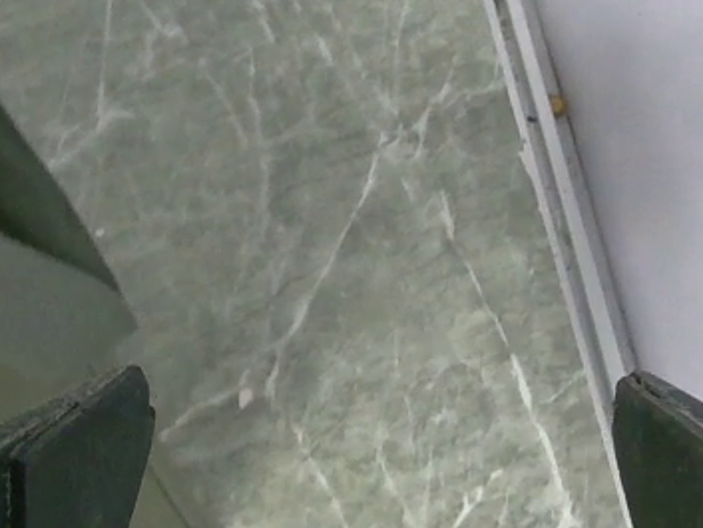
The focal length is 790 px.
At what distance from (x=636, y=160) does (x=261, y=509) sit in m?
0.287

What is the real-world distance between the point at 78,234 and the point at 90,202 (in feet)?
0.616

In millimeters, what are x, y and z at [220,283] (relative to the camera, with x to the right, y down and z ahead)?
(-77, 12, 468)

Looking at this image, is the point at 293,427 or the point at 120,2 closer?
the point at 293,427

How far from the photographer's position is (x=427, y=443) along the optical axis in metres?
0.439

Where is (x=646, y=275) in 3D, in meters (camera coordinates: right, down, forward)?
(0.175, 0.007, 0.452)

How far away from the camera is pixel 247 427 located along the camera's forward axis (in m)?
0.443

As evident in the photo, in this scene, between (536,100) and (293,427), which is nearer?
(293,427)

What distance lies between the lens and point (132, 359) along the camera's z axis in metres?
0.456

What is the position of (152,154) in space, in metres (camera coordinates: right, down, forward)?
(-0.122, -0.067, 0.494)

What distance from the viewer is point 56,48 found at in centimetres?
51.6

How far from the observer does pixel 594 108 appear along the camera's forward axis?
48.8 centimetres

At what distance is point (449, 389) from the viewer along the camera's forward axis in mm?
447

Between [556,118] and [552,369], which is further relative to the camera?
[556,118]

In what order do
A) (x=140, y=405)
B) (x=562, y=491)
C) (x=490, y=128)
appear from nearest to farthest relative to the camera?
(x=140, y=405), (x=562, y=491), (x=490, y=128)

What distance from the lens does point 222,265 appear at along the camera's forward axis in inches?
18.56

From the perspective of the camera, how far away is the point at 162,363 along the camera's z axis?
45.5 centimetres

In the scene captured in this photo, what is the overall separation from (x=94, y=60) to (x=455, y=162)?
9.36 inches

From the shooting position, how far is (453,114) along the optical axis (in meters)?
0.499

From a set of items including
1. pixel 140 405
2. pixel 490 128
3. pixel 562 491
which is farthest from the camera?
pixel 490 128

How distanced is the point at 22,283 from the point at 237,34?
34.9cm

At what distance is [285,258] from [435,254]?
0.293 feet

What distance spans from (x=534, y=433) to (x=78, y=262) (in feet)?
0.872
